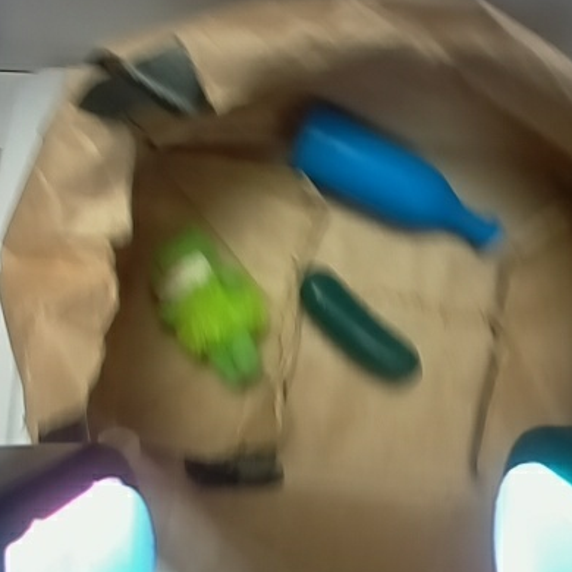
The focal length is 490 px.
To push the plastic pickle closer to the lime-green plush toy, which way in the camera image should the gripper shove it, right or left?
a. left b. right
a
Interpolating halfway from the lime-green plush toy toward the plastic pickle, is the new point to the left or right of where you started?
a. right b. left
a
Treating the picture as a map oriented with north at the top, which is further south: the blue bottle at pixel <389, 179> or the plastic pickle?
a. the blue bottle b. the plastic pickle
b
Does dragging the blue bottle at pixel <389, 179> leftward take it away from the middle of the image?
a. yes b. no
b
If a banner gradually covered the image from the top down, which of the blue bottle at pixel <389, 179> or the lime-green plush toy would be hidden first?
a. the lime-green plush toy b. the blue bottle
b
